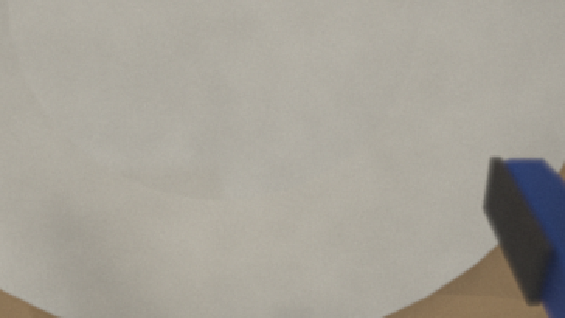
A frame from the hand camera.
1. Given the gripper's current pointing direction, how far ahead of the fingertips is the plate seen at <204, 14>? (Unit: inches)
Still 2.3 in.
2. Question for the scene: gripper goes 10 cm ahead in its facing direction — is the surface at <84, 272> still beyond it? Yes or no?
No.
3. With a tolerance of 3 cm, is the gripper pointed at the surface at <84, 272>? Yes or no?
No.
